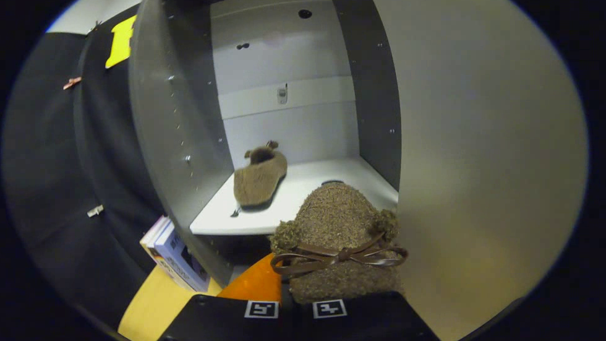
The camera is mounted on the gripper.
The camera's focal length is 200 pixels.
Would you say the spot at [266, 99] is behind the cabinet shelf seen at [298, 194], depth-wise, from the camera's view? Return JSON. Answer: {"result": true}
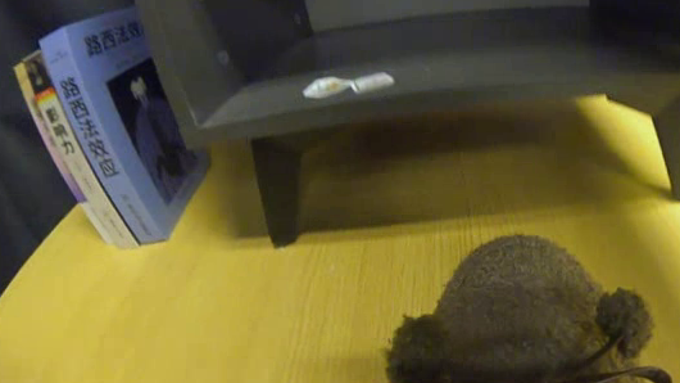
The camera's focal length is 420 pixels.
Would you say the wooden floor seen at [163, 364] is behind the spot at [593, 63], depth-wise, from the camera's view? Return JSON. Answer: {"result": true}
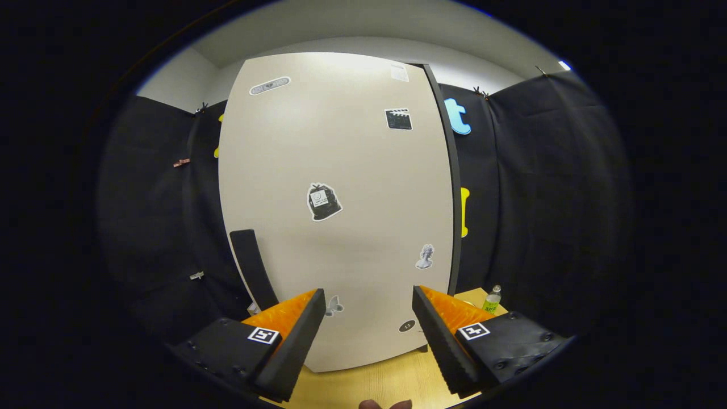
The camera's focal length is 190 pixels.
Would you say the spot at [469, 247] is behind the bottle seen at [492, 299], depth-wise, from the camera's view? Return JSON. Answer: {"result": true}
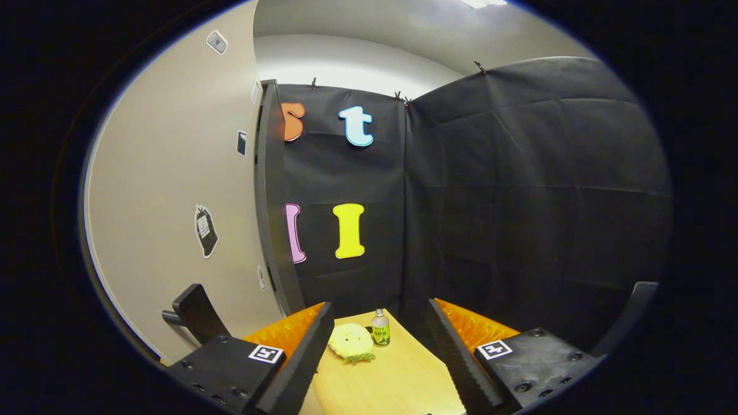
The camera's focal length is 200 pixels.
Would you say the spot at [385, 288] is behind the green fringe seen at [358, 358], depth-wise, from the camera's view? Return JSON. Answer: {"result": true}
